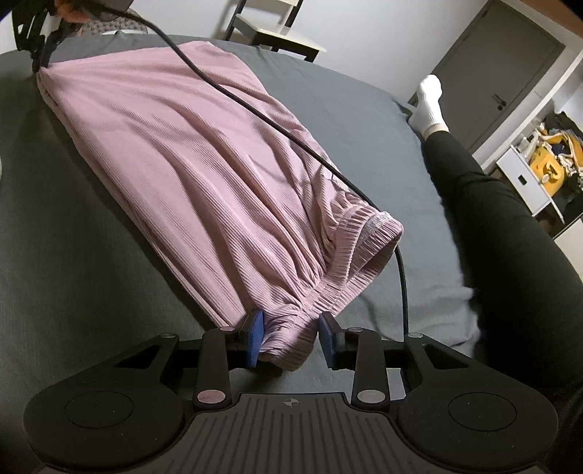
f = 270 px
**Question:** How far from the camera would you say pixel <222, 177> is? Use centimetres. Tell me briefly.
**Answer:** The depth is 20.2 cm.

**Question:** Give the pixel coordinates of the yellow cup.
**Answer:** I don't see any yellow cup in this image.

**Question:** Distance of the dark grey bed sheet near <91, 233> from the lens? Use centimetres. Tell me briefly.
**Answer:** It's 15.9 cm away.

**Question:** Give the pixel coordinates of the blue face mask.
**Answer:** I can't tell, because I don't see any blue face mask.

